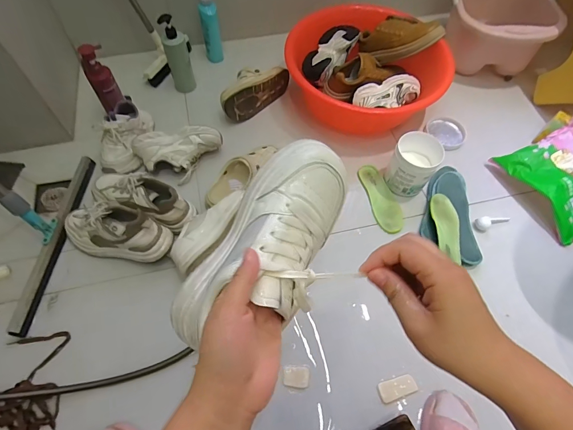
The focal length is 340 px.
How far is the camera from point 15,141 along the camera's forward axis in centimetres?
97.7

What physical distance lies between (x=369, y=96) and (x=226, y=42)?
1.817 feet

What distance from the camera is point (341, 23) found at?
110.9 centimetres

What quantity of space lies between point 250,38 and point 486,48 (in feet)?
2.603

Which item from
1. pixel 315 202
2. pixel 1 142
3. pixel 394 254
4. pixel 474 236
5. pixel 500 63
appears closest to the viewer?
pixel 394 254

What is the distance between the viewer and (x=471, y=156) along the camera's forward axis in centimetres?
102.4

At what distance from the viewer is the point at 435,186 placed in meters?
0.943

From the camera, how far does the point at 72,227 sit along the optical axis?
2.660ft

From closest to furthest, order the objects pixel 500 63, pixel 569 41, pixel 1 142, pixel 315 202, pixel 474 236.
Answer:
pixel 315 202
pixel 474 236
pixel 1 142
pixel 569 41
pixel 500 63

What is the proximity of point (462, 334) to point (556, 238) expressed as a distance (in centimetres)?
87.0

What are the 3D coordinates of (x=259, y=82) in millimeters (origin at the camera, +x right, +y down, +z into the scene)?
(-83, -401, 1022)

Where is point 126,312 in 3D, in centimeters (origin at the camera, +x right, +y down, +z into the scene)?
(-36.5, 22.4, 77.5)

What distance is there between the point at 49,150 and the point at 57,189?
14.0cm

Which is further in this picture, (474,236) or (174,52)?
(174,52)

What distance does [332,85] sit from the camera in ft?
3.564

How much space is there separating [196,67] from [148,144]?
0.449m

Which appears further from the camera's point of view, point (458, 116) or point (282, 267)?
point (458, 116)

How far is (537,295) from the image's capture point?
848 mm

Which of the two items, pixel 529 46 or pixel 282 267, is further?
pixel 529 46

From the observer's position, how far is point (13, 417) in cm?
64.7

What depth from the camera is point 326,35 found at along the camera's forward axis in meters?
1.110

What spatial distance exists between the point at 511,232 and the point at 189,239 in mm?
811

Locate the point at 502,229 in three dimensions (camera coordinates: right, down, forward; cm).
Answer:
(55.8, 3.7, 87.5)
